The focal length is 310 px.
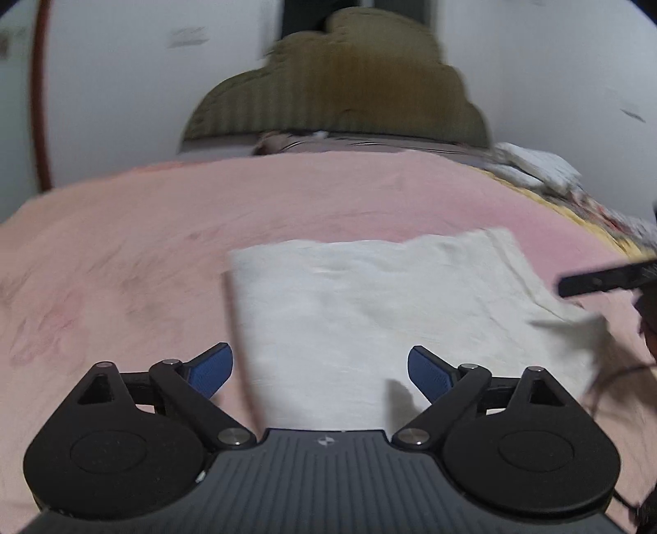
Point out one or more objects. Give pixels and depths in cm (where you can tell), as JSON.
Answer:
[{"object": "padded olive headboard", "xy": [341, 82], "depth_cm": 139.3}, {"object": "white pants", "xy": [370, 312]}, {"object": "pink bedspread", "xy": [144, 230], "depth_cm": 34.5}]

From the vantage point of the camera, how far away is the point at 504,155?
3.482ft

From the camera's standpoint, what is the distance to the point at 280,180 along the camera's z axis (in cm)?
56.3

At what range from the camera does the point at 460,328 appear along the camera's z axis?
0.234 metres

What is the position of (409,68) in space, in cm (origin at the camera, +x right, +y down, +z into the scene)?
(47.1, -123.8, 149.0)

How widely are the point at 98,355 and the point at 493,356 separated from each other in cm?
29.8

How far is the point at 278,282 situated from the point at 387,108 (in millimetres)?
1702

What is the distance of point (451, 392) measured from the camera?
80mm

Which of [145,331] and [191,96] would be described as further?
[191,96]

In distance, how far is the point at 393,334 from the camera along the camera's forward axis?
21.8cm

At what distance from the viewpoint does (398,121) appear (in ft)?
5.424

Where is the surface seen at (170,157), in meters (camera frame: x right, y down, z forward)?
(-0.790, -0.581, 1.288)

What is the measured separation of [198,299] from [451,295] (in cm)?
22.6

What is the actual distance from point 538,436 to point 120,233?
0.439 metres

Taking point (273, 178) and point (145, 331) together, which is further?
point (273, 178)

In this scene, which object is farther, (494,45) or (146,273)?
(494,45)

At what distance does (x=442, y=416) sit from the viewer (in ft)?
0.225

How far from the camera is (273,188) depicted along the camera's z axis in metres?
0.526
